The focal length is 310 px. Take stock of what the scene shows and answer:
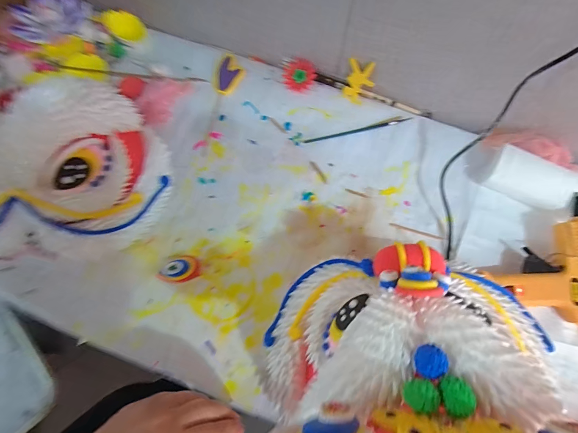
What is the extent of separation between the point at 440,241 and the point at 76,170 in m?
0.394

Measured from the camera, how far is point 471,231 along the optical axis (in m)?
0.384

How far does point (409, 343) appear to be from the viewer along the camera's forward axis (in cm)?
19.6

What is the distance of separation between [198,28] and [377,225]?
16.59 inches

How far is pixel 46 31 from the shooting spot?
46.3cm

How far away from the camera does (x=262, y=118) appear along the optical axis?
452mm

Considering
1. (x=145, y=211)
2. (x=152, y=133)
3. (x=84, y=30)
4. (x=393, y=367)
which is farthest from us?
(x=84, y=30)

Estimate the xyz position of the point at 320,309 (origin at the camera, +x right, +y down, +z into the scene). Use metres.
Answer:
(0.028, 0.082, 0.275)

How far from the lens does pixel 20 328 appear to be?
521 mm

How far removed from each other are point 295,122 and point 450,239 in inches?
10.09

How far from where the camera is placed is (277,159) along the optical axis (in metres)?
0.423

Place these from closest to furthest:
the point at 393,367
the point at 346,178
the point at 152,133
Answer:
the point at 393,367 → the point at 152,133 → the point at 346,178

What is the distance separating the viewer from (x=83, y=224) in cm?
30.3

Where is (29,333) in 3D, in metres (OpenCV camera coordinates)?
(-0.433, 0.195, 0.519)

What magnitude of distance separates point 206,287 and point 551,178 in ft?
1.392

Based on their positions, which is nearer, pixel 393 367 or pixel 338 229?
pixel 393 367

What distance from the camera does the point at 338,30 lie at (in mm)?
408

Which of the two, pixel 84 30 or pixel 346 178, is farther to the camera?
pixel 84 30

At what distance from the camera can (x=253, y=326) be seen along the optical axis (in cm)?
33.5

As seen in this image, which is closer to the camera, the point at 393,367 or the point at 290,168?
the point at 393,367

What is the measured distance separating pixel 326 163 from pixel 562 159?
11.78 inches

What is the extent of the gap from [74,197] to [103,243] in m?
0.053

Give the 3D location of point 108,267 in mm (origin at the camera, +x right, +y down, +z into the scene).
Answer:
(-192, 55, 331)
